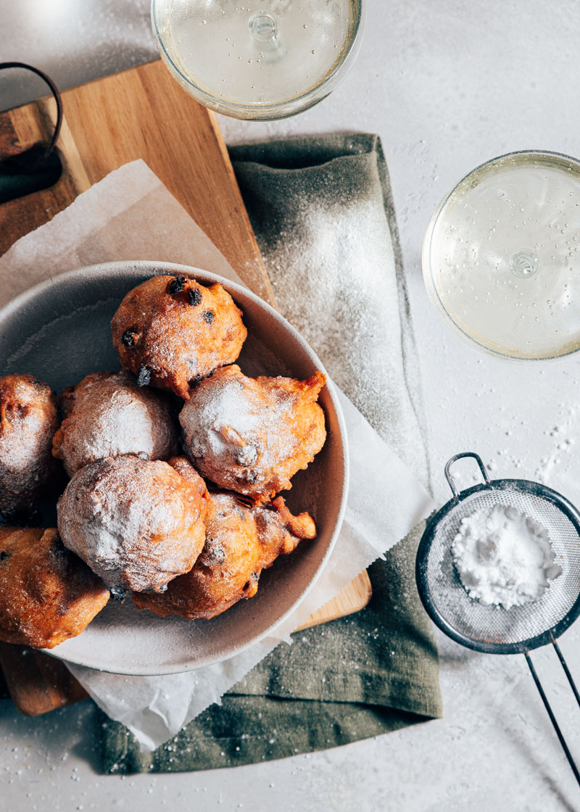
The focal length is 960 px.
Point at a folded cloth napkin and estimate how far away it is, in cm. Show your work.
Location: (379, 378)
Opposite edges: (311, 748), (350, 134)
Size in the image = sqrt((350 - 311)^2 + (748 - 134)^2) = 615 px
True size ≈ 34.3 cm
Depth = focal length * true size / size in the image = 960 * 34.3 / 615 = 53.5 cm
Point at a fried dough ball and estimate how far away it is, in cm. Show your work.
Location: (230, 557)
Opposite edges: (161, 615), (288, 510)
Size in the image = sqrt((288 - 161)^2 + (615 - 510)^2) = 165 px
True size ≈ 7.5 cm
Depth = focal length * true size / size in the image = 960 * 7.5 / 165 = 43.6 cm
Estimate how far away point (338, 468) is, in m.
0.461
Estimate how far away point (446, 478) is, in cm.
52.8
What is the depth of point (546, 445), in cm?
55.1
